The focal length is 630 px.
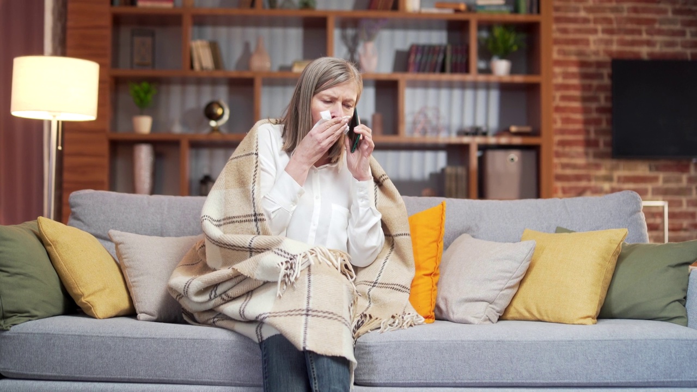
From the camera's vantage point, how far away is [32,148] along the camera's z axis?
370cm

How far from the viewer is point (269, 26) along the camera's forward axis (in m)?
4.34

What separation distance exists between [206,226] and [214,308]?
0.23m

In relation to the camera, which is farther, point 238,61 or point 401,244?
point 238,61

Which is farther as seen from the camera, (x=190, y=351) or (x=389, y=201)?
(x=389, y=201)

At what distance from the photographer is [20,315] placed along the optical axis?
1.78 meters

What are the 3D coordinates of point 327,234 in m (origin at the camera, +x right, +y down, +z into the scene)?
(-0.06, 0.12, 1.89)

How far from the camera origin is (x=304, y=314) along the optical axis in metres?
1.56

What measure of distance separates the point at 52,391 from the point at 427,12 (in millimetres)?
3241

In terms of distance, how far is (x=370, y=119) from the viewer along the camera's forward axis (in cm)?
431

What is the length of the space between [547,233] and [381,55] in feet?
8.31

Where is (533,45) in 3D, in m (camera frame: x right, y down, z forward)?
(1.27, -1.03, 4.33)

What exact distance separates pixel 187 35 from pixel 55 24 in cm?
87

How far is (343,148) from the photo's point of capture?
1.98 m

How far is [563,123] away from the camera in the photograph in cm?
458

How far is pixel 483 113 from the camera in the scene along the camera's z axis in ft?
14.5

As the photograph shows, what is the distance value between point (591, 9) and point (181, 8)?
289cm

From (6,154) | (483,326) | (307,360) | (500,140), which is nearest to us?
(307,360)

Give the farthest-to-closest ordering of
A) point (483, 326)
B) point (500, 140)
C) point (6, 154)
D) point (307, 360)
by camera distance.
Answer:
point (500, 140) → point (6, 154) → point (483, 326) → point (307, 360)

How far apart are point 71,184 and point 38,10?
1069mm

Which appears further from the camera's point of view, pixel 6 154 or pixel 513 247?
pixel 6 154

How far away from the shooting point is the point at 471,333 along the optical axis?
1747 mm

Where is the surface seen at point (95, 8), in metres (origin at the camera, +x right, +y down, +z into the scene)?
(-1.61, -1.19, 4.01)
